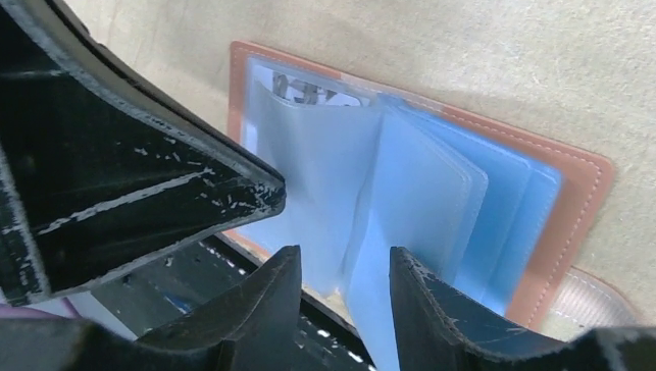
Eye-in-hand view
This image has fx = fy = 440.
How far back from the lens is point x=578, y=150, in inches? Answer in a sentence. I'd estimate 5.4 inches.
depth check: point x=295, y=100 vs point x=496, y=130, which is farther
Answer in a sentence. Point x=295, y=100 is the more distant one.
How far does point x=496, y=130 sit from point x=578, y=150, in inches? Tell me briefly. Somewhere around 1.0 inches.
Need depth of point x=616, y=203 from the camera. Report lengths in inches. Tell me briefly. Somewhere near 5.4 inches.
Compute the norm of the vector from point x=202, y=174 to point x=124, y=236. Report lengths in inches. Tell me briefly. Looks like 1.2 inches.
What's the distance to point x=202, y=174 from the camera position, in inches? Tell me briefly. Somewhere near 5.7 inches.
